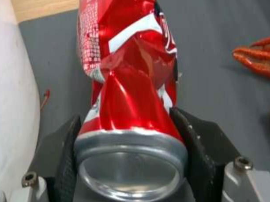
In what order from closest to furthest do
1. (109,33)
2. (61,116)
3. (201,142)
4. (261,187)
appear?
(261,187) < (201,142) < (109,33) < (61,116)

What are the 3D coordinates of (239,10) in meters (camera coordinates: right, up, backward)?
(0.095, 0.063, -0.213)

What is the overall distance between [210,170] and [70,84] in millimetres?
139

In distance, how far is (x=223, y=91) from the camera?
168 millimetres

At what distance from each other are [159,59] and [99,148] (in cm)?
5.3

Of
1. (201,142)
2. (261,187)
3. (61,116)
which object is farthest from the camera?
(61,116)

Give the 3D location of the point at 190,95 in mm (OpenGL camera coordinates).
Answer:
(41, 3, -169)

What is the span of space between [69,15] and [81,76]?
0.279ft

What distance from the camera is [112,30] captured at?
0.423 feet

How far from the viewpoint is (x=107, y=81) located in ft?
0.34

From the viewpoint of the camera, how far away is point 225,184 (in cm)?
8.4

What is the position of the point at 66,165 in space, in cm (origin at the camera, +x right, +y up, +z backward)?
(-3.1, -2.2, -9.1)

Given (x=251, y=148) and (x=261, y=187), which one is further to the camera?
(x=251, y=148)

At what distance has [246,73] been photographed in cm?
17.3

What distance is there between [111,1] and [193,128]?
0.08 metres

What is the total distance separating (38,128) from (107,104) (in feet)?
0.28

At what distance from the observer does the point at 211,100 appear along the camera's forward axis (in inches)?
6.49

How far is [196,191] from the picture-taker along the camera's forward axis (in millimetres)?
98

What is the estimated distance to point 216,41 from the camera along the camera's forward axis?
0.645 ft

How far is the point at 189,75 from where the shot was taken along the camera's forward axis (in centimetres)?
18.0

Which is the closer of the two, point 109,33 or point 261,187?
point 261,187

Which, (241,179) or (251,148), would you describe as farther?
(251,148)

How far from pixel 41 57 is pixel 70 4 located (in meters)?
0.08
